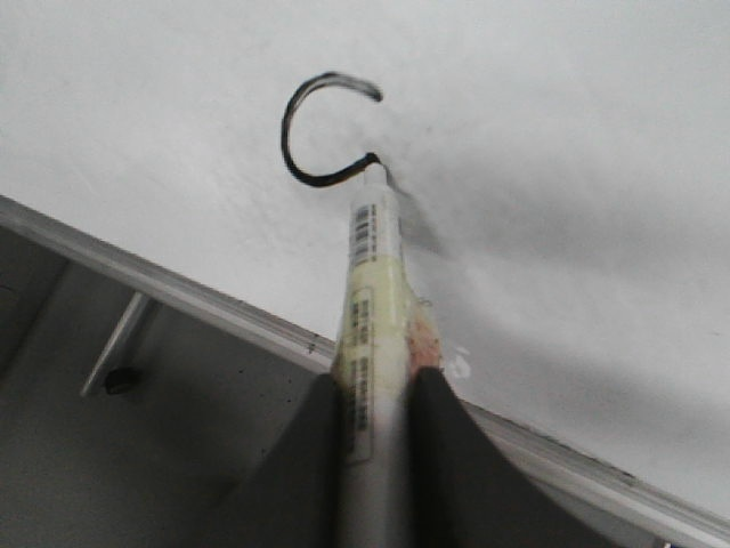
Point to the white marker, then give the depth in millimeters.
<371, 297>, 120 millimetres

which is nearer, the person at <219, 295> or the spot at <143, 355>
person not visible

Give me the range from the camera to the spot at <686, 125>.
137 millimetres

